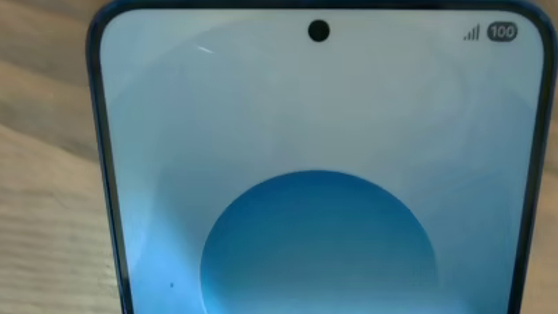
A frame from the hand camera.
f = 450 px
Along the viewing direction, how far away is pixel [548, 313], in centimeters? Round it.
That's 13 centimeters.
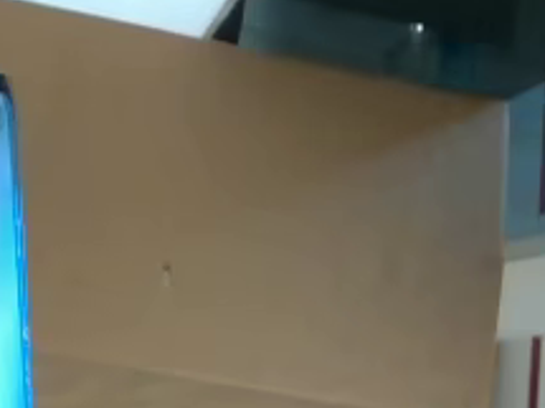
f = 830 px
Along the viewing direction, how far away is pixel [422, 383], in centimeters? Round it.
That's 103 centimeters.
